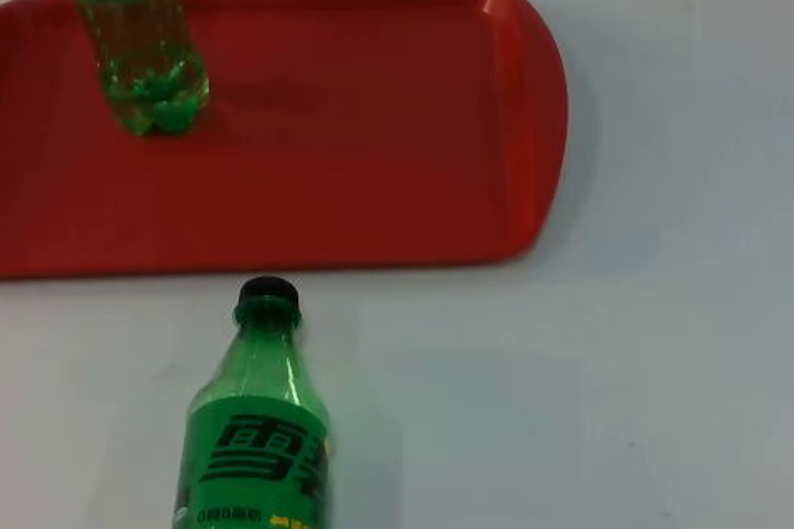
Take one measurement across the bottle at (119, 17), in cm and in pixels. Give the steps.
Physical span ≈ 5.4 cm
Edges: (86, 26), (182, 3)
Span in pixels = √((182 − 86)² + (26 − 3)²) = 99 px
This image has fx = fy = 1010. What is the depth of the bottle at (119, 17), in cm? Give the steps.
Distance = focal length × physical span ÷ span in pixels = 1010 × 5.4 ÷ 99 = 55.1 cm
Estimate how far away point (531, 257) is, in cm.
53.6
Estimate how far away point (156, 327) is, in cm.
51.6
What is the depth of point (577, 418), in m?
0.467
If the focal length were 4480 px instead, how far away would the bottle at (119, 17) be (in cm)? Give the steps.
Distance = focal length × physical span ÷ span in pixels = 4480 × 5.4 ÷ 99 = 244.4 cm
